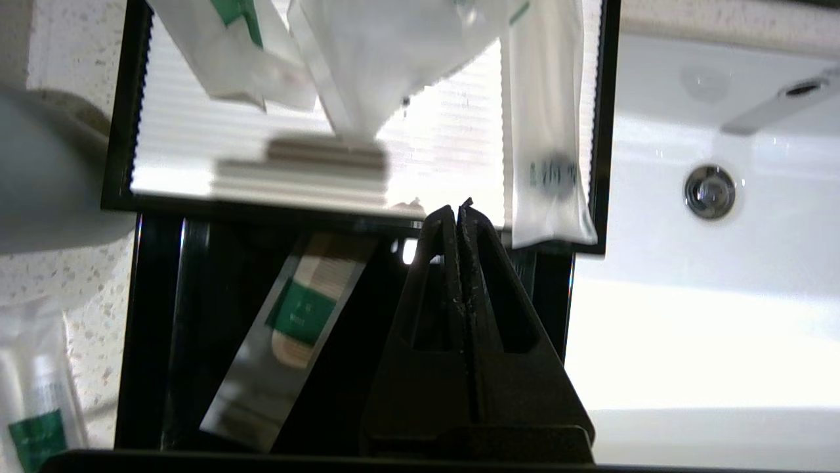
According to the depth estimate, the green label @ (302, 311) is 22 cm from the camera.
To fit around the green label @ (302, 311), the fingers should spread 3 cm.
